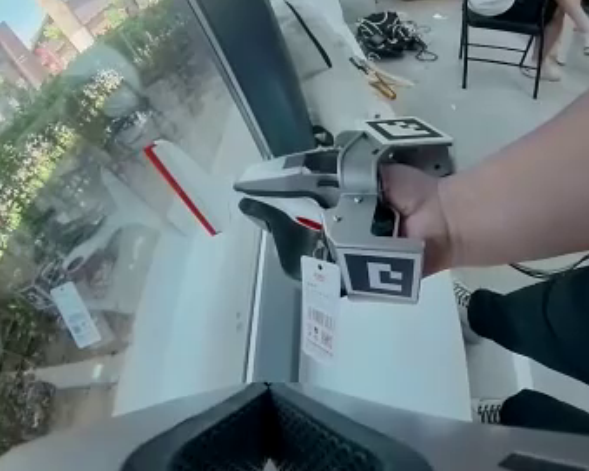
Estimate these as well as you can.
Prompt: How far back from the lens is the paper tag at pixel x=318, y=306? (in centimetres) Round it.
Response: 21 centimetres

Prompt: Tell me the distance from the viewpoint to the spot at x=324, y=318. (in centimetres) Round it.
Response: 21 centimetres

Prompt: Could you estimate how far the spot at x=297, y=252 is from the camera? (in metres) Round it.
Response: 0.23 metres

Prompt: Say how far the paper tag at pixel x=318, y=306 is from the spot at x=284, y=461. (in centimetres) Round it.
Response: 13 centimetres

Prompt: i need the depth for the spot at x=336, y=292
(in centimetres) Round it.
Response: 20 centimetres

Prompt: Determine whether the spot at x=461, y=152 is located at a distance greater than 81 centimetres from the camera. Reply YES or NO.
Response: YES

